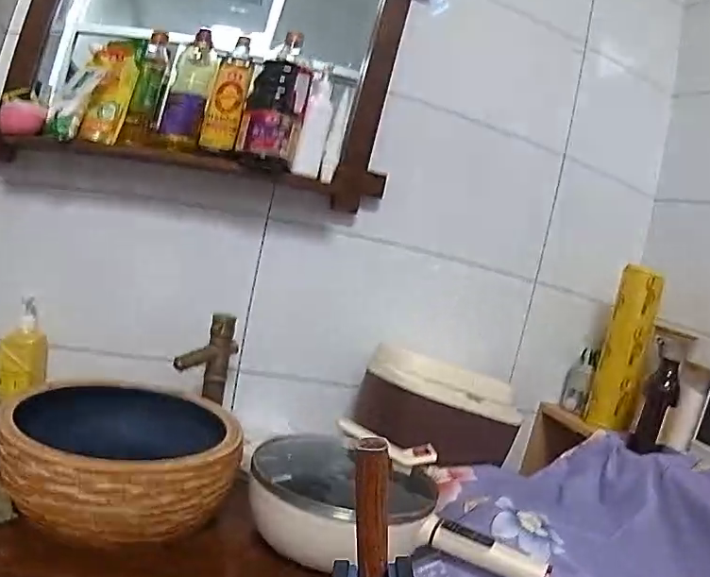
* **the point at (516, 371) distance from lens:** 127.1 cm
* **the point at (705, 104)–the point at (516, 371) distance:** 83.1 cm
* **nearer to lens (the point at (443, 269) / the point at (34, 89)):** The point at (34, 89)
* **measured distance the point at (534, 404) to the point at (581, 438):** 16.2 cm
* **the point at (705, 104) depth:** 118.9 cm
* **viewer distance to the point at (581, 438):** 115.6 cm
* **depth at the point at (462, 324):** 122.1 cm
